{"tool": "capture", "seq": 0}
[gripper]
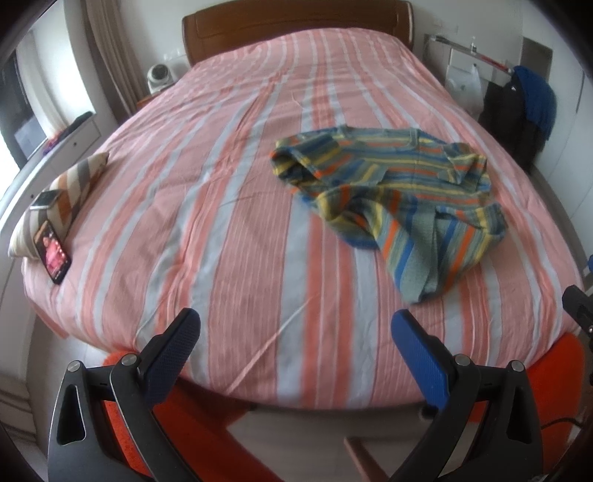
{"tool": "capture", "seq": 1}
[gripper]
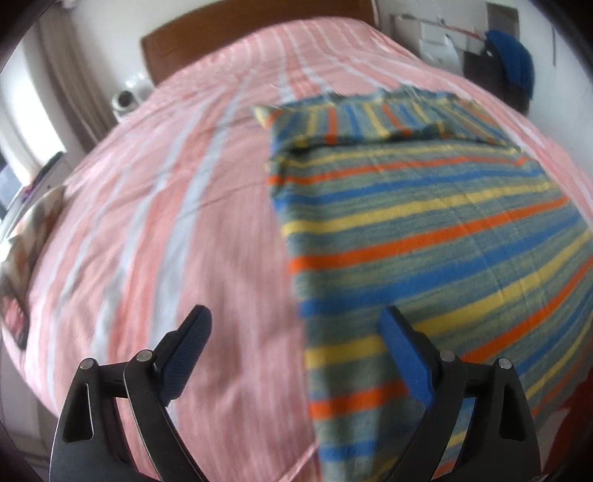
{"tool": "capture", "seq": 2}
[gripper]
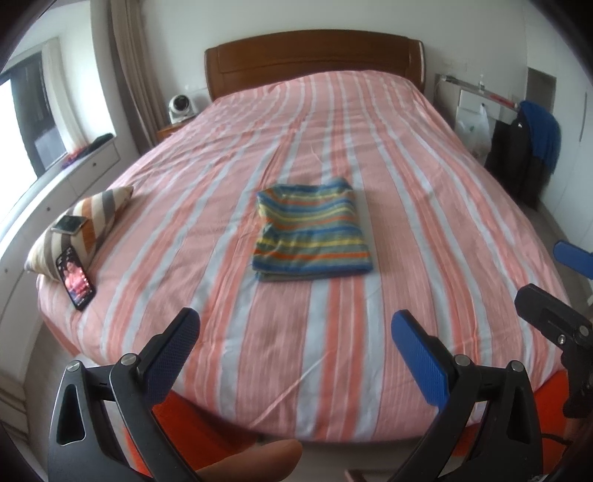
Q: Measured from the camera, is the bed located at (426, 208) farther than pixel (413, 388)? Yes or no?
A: yes
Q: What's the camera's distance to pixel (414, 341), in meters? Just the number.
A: 0.082
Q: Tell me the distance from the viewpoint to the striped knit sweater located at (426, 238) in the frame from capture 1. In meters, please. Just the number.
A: 0.133
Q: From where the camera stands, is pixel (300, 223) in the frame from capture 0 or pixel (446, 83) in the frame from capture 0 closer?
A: pixel (300, 223) in the frame from capture 0
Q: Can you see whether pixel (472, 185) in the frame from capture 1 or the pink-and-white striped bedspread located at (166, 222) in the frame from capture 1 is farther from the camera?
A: pink-and-white striped bedspread located at (166, 222) in the frame from capture 1
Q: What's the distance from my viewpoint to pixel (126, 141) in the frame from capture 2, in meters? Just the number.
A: 1.676
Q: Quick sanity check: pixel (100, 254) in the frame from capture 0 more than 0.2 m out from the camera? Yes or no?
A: yes
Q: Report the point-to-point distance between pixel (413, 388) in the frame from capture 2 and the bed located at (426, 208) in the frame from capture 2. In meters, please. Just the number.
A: 0.382
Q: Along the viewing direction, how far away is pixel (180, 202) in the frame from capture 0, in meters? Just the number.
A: 0.351
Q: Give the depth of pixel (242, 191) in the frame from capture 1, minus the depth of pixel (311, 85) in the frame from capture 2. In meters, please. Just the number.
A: -1.084
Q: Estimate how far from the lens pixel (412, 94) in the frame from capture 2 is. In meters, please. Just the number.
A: 1.140
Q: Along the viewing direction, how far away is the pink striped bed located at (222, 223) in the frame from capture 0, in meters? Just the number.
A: 0.313
